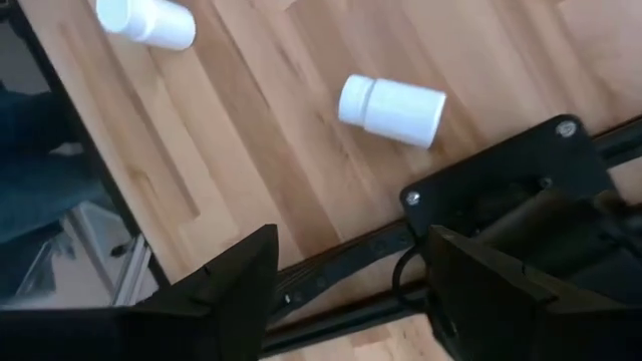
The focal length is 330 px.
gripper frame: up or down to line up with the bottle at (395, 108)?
It's up in the gripper's frame.
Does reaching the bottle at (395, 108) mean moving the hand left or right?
I'd say right.
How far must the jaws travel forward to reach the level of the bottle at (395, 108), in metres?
Still 0.130 m.
